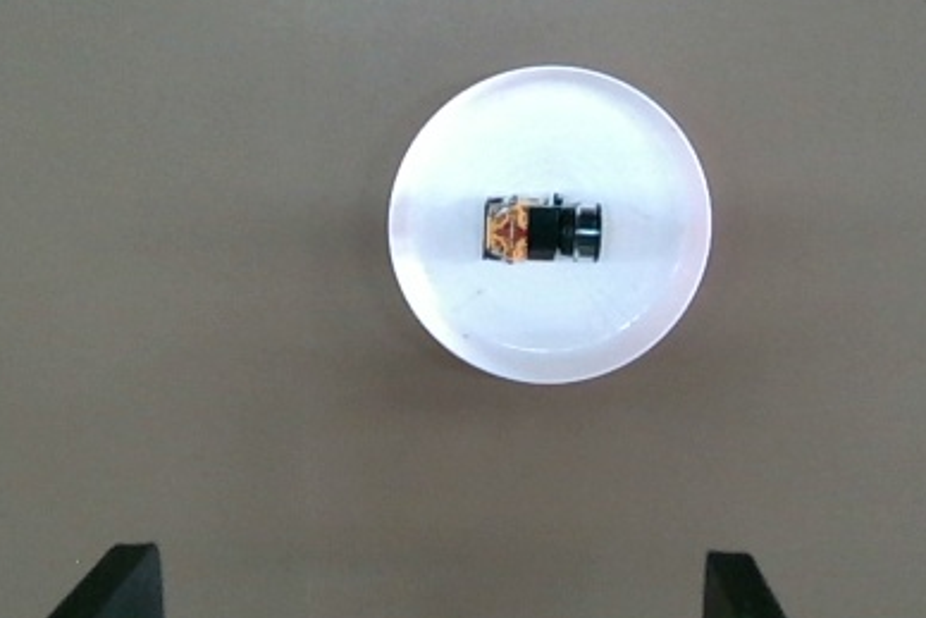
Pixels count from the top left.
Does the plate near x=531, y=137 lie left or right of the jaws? right
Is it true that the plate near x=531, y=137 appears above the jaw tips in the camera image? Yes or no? yes
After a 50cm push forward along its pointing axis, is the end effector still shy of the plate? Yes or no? no
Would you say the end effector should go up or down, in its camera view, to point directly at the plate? up
